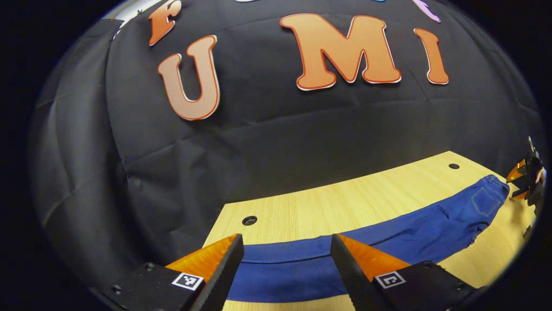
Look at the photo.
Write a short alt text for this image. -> A robot gripper faces a blue garment on a wooden table in front of a black curtain with big letters.
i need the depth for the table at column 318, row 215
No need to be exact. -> Around 50 cm.
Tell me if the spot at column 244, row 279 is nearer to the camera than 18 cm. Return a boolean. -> false
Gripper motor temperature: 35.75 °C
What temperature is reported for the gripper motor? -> The gripper motor temperature is reported as 35.75 °C.
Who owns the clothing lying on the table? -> The photo can't tell.
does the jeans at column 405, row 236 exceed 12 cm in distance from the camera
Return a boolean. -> true
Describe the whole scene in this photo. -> A wide fisheye view shows a light wood-grain tabletop with a long piece of blue clothing laid across it. Behind it hangs a dark backdrop decorated with large letters, mostly orange. Black and orange gripper fingers reach in from the bottom, and another similar gripper is partly visible at the right.
